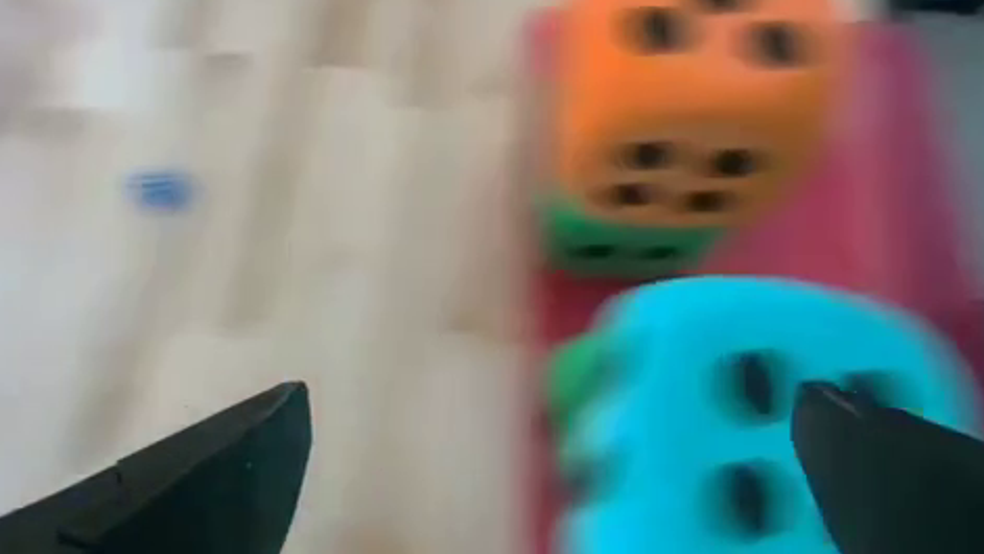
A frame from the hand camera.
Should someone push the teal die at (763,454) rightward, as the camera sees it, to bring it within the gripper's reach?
no
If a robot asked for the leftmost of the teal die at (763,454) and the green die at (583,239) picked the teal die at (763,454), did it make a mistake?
yes
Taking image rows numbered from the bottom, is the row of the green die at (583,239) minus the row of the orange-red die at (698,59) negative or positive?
negative
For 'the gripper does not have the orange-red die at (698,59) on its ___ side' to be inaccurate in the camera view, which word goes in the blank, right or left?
right
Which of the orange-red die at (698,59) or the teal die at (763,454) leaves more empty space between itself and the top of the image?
the teal die
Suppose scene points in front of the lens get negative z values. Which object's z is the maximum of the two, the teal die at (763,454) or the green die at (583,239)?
the teal die
